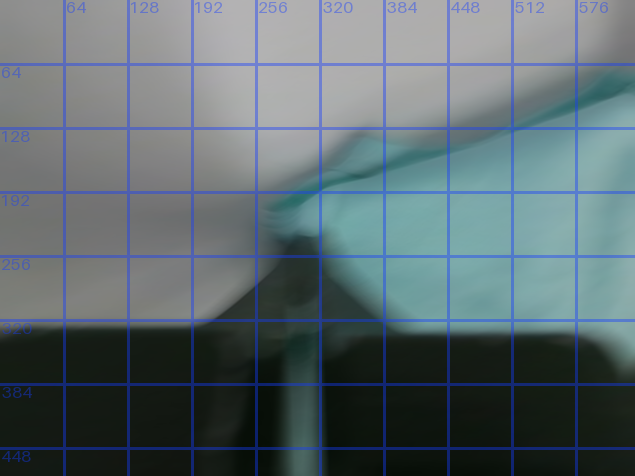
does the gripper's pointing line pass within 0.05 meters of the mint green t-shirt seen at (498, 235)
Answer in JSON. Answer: {"answer": false}
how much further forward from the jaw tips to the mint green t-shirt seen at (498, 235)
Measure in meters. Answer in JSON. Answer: {"answer_m": 0.03}
